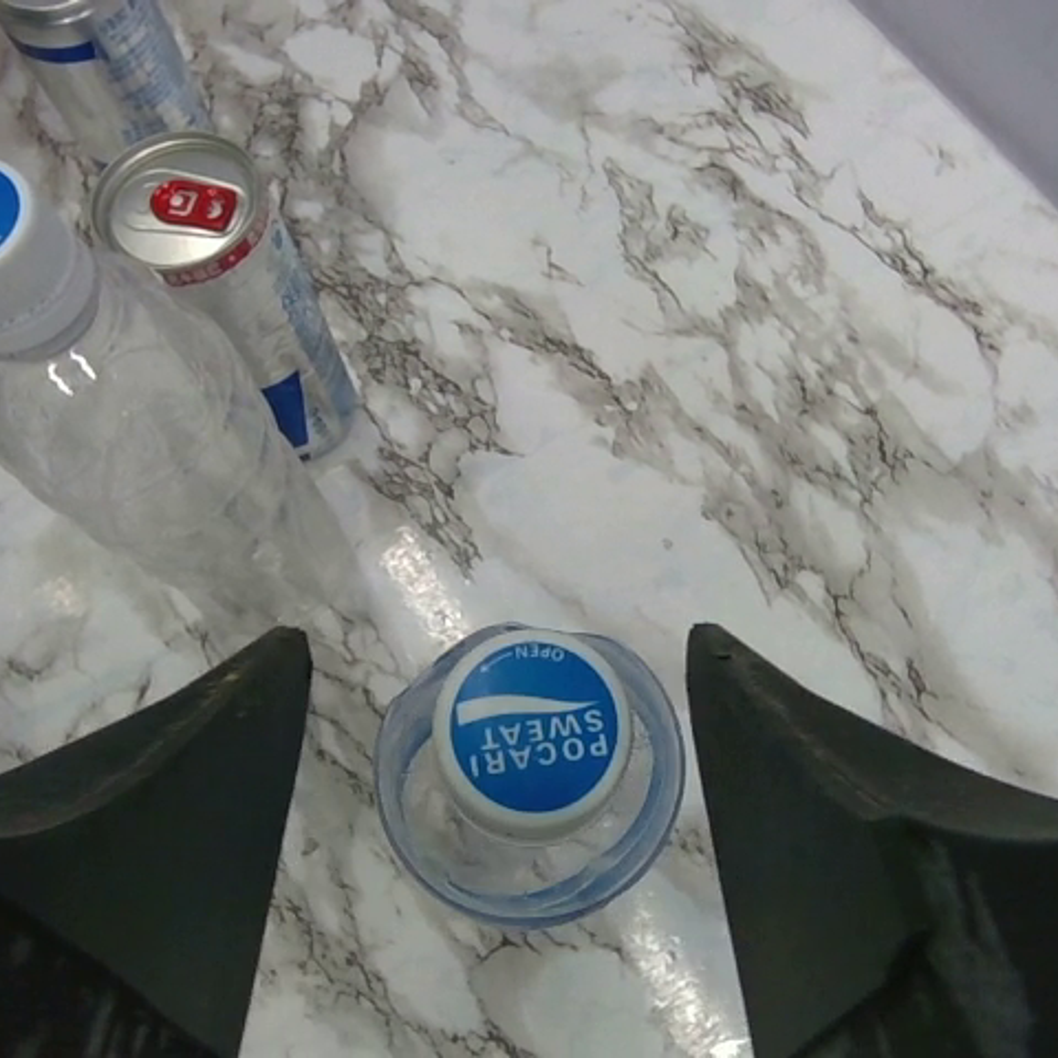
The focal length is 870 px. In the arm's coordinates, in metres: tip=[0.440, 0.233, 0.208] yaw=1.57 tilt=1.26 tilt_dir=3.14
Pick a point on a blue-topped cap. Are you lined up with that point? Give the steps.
Blue-topped cap: pixel (532, 726)
Going straight down, the gripper lands at: (495, 647)
Error right in the image ≈ 0.006 m
Error up in the image ≈ -0.016 m
Image right, in the arm's axes = (cos(yaw), sin(yaw)) = (cos(1.57), sin(1.57)) = (0.001, 1.000)
Image up, in the arm's axes = (-sin(yaw), cos(yaw)) = (-1.000, 0.001)
Move = error right · image right + error up · image up = 0.006 · (0.001, 1.000) + (-0.016) · (-1.000, 0.001) = (0.016, 0.006) m
Target = tip + move = (0.440, 0.233) + (0.016, 0.006) = (0.456, 0.239) m
Length of the move = √(0.016² + 0.006²) = 0.017 m
Lined up (within 0.02 m)? 0.017 < 0.02, so yes
